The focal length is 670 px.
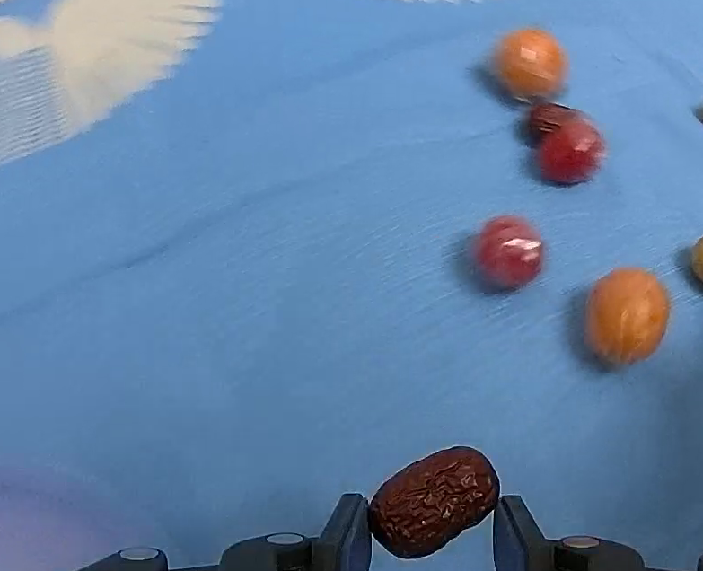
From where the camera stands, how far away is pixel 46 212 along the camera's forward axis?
330 mm

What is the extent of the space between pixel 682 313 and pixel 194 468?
215 mm

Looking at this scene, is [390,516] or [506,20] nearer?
[390,516]

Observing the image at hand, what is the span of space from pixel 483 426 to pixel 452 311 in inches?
2.08

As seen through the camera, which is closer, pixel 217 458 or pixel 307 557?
pixel 307 557

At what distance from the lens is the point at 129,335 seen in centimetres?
28.5

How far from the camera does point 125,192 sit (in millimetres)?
331

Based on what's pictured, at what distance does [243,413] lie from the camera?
260 mm

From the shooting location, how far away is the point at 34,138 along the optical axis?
362 millimetres

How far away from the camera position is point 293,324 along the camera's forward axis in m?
0.281

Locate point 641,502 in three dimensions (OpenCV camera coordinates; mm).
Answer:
(107, 80, 223)

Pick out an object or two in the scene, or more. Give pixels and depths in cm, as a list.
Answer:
- wrinkled dark red date (433, 499): 14.1 cm
- blue patterned cloth (186, 306): 29.1 cm

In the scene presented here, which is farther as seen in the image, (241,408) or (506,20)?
(506,20)

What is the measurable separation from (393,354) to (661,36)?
28.1cm

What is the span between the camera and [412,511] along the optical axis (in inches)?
5.47

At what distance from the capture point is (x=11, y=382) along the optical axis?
27.8 cm

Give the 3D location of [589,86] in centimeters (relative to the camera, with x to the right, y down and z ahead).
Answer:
(13.1, -11.5, 34.9)

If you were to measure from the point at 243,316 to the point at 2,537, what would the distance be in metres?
0.139
